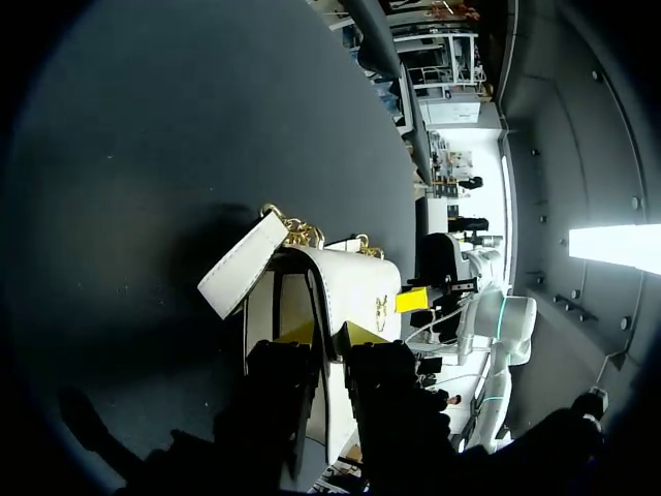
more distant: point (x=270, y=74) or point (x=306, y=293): Point (x=270, y=74).
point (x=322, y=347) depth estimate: 9.6 centimeters.
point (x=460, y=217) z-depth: 441.0 centimeters.
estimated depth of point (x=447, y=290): 26.3 centimeters.
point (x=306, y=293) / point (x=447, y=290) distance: 23.7 centimeters.
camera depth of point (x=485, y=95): 314.6 centimeters.
